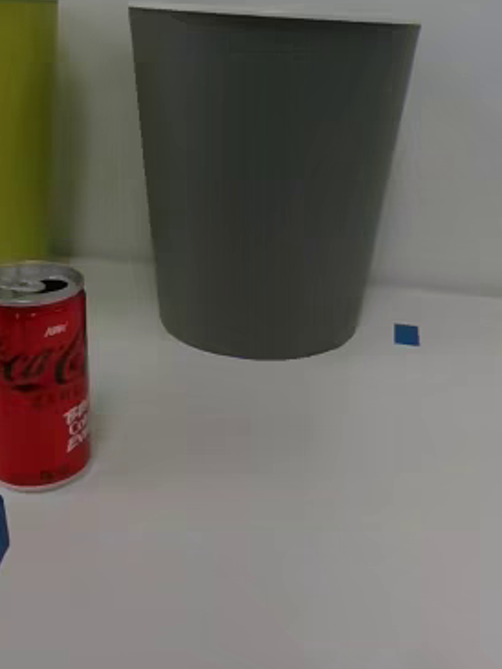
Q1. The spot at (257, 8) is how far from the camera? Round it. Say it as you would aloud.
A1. Fifty-seven centimetres.

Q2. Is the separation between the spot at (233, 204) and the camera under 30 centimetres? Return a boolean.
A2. False

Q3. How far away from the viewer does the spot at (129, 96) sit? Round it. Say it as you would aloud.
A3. Sixty-two centimetres.

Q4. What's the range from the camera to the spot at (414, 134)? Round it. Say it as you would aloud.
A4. Sixty centimetres.

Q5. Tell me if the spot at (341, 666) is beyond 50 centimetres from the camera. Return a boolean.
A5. False

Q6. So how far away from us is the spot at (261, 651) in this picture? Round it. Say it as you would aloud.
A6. Twenty-nine centimetres.

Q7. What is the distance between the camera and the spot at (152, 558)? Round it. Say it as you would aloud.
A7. Thirty-three centimetres.

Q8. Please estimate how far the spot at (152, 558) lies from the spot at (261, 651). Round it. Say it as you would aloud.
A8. Seven centimetres.

